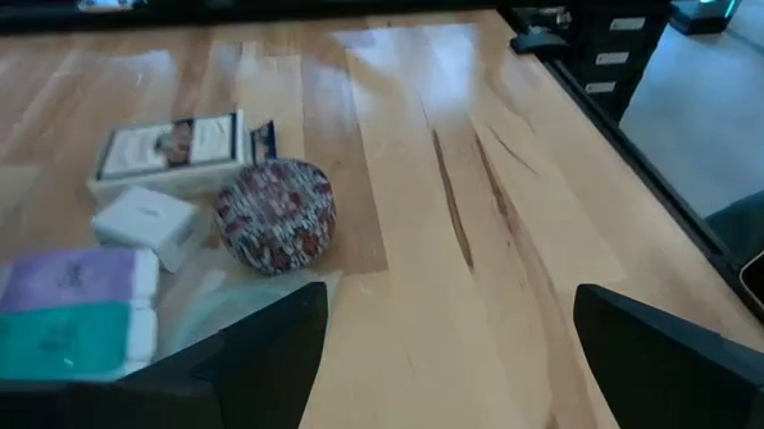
Distance between end-effector fingertips and the small printed box @ (153, 222)?
(1) 19 centimetres
(2) 30 centimetres
1
